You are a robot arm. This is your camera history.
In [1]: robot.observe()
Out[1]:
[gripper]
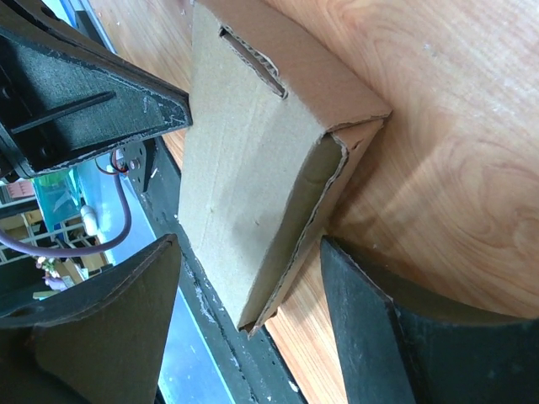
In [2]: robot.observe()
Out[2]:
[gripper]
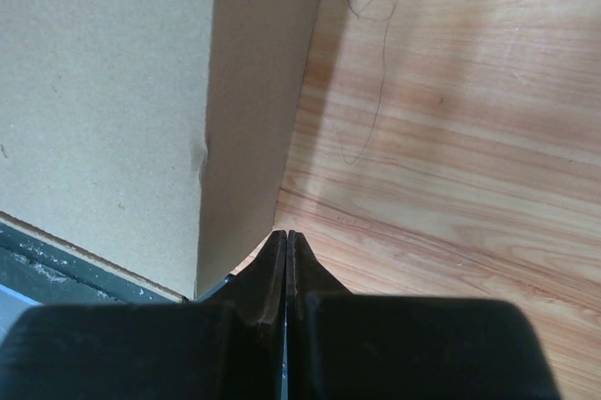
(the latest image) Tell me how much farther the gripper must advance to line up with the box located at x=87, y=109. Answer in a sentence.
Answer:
Looking down the gripper's axis, the fingertips are behind the box located at x=87, y=109 by 0.9 cm.
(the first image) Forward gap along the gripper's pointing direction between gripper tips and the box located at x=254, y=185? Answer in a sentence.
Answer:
The along-axis distance from the fingertips to the box located at x=254, y=185 works out to 0.5 cm.
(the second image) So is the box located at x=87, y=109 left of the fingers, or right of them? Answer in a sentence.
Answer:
To line up with the box located at x=87, y=109, the gripper must shift left.
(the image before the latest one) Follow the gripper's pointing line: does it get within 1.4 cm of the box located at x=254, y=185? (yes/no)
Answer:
no
